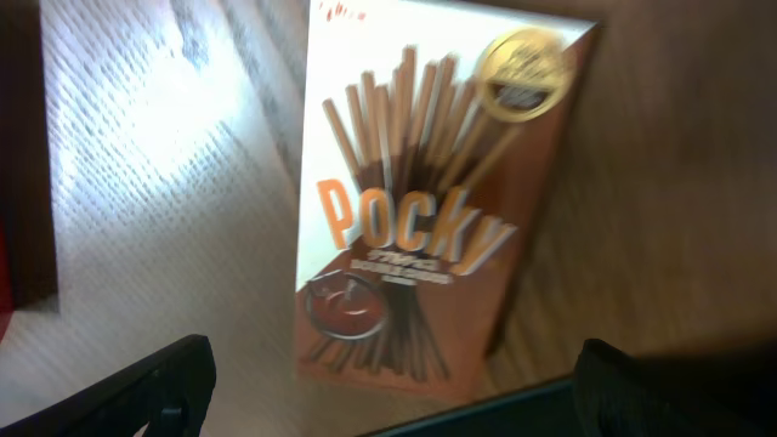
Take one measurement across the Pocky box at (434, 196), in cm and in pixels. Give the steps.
Real size ≈ 7.6 cm
Endpoints: (302, 176), (532, 212)
Size in the image = √((532 − 302)² + (212 − 176)²) = 233 px
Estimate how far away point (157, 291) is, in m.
0.18
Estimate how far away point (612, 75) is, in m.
0.13
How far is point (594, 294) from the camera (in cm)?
17.0
